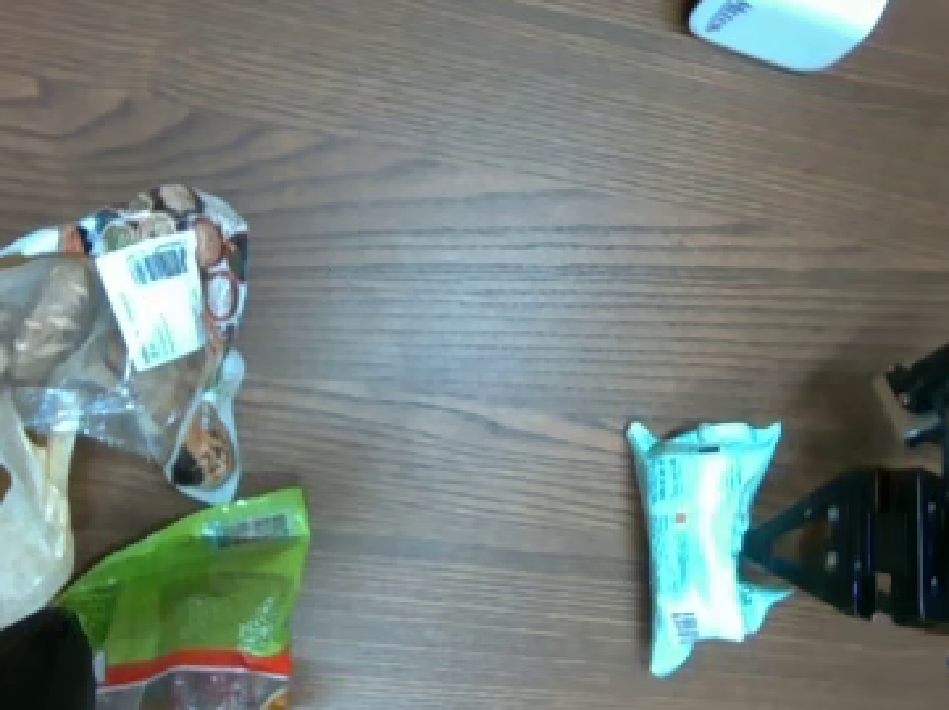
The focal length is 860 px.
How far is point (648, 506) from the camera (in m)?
0.456
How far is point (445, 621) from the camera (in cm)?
43.4
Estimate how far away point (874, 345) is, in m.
0.501
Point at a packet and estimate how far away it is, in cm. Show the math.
Location: (703, 464)
Edge pixels: (702, 428), (716, 637)
Span in pixels = √((716 − 702)² + (637 − 428)²) = 209 px
Actual span ≈ 11.2 cm
Distance from the camera = focal length × actual span ÷ span in pixels = 860 × 11.2 ÷ 209 = 46.1 cm
